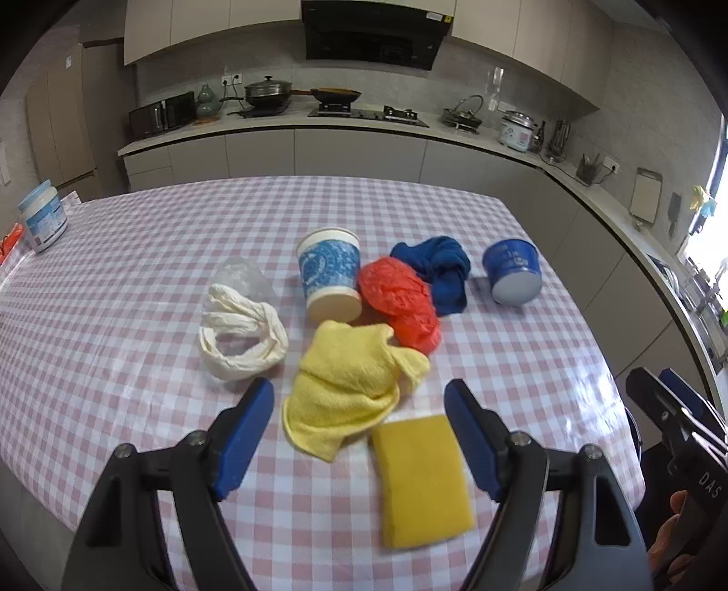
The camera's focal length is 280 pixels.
Give the depth of the yellow sponge at (x=421, y=479) relative to the camera. In millimeters, please. Roughly is fine.
=> 161
What's the z-distance of the tipped blue-white paper cup at (x=330, y=280) from the camera, in millimeters? Roughly is fine.
=> 240
How far into the scene is the orange plastic bag at (x=402, y=302), counting from the camera, in millimeters? Roughly is fine.
=> 235
The spot at pixel (x=514, y=468) and the yellow cloth at (x=350, y=387): which is further from the camera?
=> yellow cloth at (x=350, y=387)
What's the distance from my viewpoint to the pink checked table at (x=136, y=282), in millimeters? Roughly is fine.
=> 289
Estimate depth: the spot at pixel (x=293, y=134). In millimeters, please. Roughly is fine.
=> 1301
